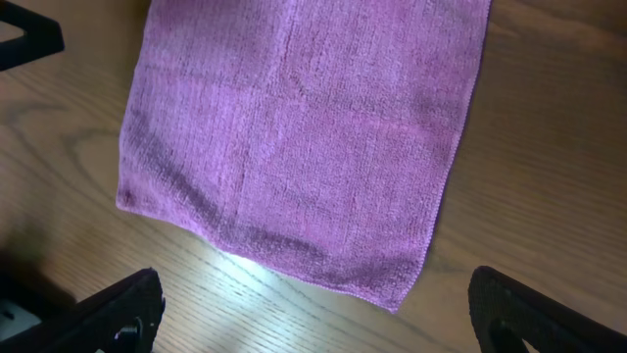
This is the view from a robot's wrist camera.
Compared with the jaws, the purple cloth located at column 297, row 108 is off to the left.
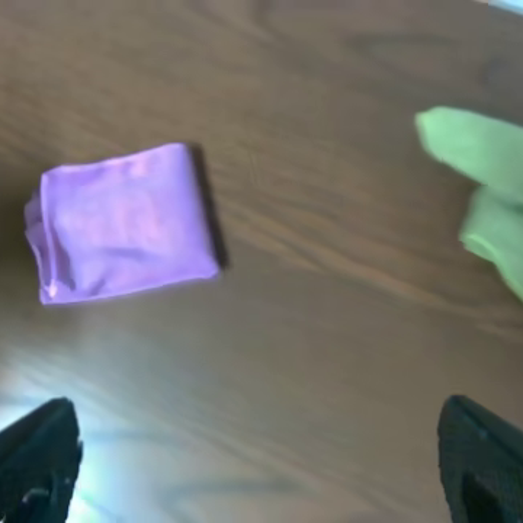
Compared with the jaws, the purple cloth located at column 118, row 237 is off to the left.
